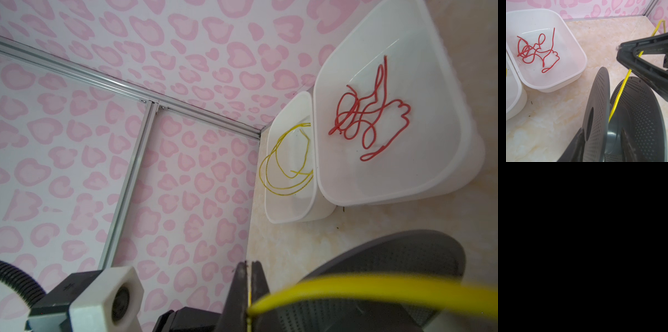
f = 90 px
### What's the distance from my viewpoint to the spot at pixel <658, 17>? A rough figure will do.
approximately 540 millimetres

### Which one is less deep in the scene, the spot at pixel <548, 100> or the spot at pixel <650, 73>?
the spot at pixel <650, 73>

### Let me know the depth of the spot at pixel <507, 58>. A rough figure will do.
approximately 235 millimetres

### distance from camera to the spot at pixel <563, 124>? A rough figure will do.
approximately 256 millimetres

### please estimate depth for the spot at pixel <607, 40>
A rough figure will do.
approximately 406 millimetres

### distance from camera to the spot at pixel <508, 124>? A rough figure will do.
approximately 244 millimetres

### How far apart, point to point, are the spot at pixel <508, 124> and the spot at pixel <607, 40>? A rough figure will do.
approximately 414 millimetres

